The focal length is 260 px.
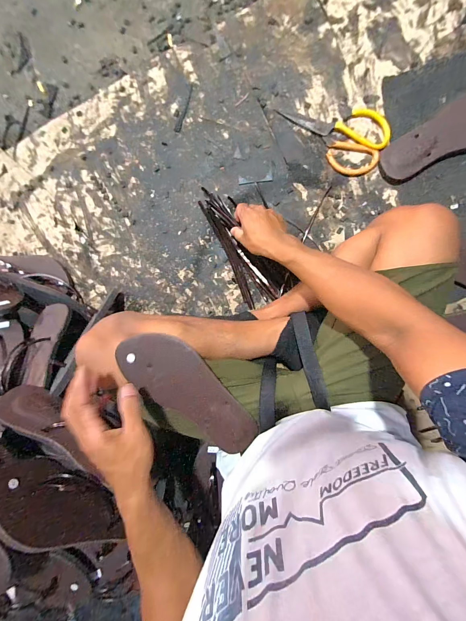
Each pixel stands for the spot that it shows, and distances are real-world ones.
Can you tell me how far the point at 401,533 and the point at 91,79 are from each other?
2.767 ft

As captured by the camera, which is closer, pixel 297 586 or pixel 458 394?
pixel 297 586

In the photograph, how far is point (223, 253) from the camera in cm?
56.3

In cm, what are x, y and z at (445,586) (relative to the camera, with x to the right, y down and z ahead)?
(11.3, 14.7, 13.7)

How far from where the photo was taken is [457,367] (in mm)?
225

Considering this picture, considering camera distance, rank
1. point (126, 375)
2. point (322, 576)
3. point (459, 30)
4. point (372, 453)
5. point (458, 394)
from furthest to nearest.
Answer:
point (459, 30) → point (126, 375) → point (372, 453) → point (458, 394) → point (322, 576)

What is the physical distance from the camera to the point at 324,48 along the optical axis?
0.485 metres

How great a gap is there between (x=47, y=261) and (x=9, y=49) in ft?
1.489

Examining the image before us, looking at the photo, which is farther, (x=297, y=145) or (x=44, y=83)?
(x=44, y=83)

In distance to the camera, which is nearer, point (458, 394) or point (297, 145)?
point (458, 394)

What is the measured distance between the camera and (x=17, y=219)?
1.988 feet

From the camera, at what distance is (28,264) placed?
0.589 meters

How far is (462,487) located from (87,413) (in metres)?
0.353

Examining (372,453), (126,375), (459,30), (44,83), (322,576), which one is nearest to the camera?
(322,576)

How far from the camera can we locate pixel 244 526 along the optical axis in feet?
0.763

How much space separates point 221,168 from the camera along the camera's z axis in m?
0.540

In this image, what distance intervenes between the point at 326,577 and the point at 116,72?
0.826 m

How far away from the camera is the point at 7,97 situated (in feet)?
1.872

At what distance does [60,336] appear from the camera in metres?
0.504

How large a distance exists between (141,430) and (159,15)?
2.532 feet

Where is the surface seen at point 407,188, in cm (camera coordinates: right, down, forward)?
(33.3, -23.3, 49.3)

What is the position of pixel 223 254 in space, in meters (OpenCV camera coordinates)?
(-0.020, -0.122, 0.563)

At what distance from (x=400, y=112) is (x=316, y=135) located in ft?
0.496
